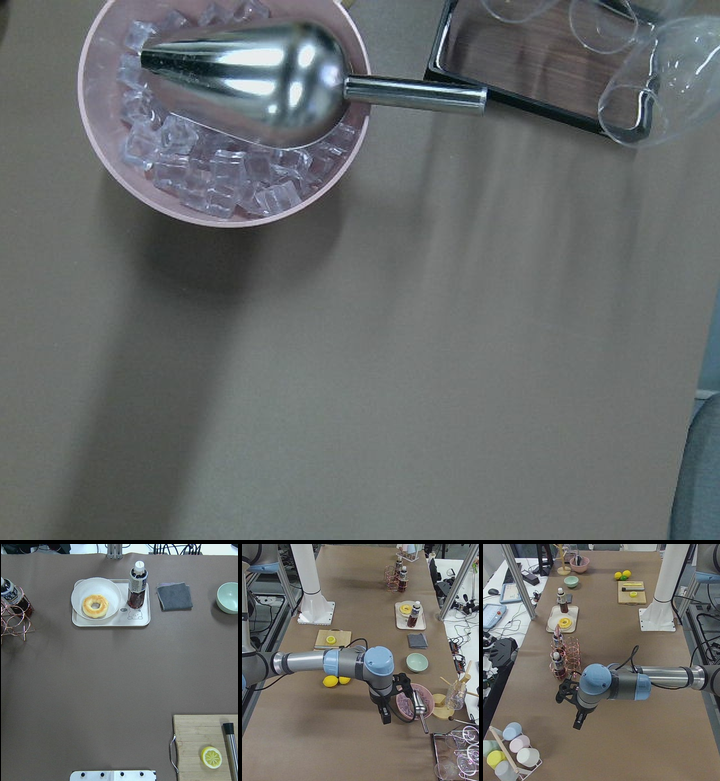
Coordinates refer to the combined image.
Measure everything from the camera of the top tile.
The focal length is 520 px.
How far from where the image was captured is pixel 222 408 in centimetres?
42.9

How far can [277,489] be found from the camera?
1.403ft

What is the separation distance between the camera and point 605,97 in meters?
0.433

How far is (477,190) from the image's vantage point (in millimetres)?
468

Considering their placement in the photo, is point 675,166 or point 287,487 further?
point 675,166

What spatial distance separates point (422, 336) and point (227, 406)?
173 millimetres

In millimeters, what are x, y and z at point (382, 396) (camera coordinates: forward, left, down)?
(443, -19, 107)

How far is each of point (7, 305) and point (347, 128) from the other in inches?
12.04

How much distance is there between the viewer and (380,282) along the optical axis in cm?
45.2

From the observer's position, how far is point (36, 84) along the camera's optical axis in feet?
1.430

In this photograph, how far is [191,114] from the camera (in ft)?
1.224

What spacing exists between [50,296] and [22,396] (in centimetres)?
8.1

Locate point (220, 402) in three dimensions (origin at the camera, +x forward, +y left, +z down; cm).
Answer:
(42.9, 11.4, 10.9)

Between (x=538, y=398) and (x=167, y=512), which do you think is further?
(x=538, y=398)

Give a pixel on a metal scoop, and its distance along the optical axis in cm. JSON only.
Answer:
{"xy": [225, 113], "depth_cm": 35.9}

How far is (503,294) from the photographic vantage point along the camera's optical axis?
0.462 meters

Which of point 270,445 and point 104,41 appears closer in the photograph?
point 104,41

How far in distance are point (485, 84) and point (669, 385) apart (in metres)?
0.320
